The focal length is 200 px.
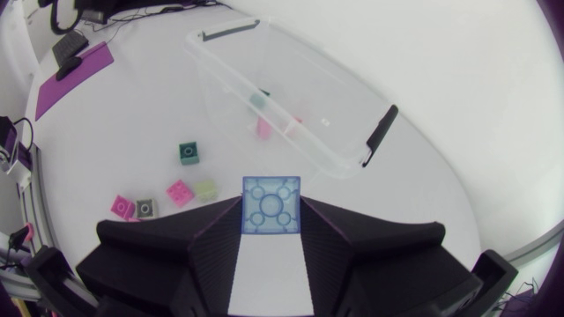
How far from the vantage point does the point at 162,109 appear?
1.215 ft

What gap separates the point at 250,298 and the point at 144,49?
27.40 inches

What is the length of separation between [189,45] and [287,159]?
0.250m

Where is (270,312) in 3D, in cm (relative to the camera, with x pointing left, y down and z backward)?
(0.6, 23.6, -21.7)

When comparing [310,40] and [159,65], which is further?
[159,65]

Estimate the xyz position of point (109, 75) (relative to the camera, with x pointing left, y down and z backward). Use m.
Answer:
(0.468, -0.209, -0.399)

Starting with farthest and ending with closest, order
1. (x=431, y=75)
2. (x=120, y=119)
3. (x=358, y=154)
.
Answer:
(x=431, y=75) → (x=120, y=119) → (x=358, y=154)

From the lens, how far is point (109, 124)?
12.74 inches

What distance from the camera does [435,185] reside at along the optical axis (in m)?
0.408

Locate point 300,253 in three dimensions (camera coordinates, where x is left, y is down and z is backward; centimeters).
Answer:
(-4.0, 16.1, -27.6)

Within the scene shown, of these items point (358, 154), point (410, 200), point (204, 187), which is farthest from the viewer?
point (410, 200)

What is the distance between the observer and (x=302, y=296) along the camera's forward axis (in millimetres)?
238

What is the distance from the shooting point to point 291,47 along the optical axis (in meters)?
0.330

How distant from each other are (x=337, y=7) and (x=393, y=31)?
0.615 feet

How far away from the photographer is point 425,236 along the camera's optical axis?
0.040 metres

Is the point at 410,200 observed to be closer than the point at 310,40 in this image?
No

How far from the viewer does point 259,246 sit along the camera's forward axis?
272 mm

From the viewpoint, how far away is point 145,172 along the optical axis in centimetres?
29.4

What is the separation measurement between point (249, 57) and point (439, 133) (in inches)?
23.16

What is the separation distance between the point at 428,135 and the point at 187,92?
2.297 feet

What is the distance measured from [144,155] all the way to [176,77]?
0.221 meters

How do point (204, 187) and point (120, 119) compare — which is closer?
point (204, 187)

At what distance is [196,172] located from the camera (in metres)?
0.316
